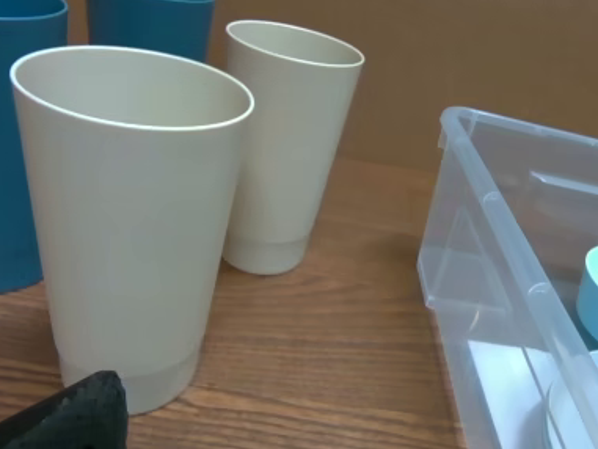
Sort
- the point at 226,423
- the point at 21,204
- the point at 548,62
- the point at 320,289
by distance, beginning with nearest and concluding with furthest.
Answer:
1. the point at 226,423
2. the point at 21,204
3. the point at 320,289
4. the point at 548,62

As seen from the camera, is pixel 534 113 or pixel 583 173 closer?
pixel 583 173

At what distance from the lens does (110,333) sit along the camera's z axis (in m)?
0.247

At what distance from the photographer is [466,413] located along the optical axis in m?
0.292

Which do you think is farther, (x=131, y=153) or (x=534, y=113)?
(x=534, y=113)

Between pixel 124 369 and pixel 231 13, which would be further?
pixel 231 13

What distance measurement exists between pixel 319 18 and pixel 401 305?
32.8 cm

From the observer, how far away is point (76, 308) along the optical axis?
9.55 inches

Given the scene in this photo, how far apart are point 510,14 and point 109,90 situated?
0.442 m

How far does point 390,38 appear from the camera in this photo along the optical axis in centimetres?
54.5

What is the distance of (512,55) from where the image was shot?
1.764ft

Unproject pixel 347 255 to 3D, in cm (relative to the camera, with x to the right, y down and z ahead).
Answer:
(4.3, 2.6, 43.4)

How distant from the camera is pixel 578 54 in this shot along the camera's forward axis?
1.730 ft

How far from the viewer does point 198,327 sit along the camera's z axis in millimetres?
275

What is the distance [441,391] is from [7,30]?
1.006 feet

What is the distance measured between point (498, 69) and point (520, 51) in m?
0.031

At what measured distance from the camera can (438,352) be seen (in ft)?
1.150

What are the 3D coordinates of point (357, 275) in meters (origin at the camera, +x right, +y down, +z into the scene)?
(0.048, 0.041, 0.413)

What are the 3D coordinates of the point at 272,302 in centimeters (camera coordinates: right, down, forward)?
(-1.7, 5.5, 37.1)

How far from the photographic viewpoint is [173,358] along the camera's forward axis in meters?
0.271

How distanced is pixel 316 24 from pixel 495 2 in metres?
0.193

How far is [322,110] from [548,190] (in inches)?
8.71

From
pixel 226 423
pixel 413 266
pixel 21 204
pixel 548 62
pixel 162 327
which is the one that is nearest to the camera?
pixel 162 327
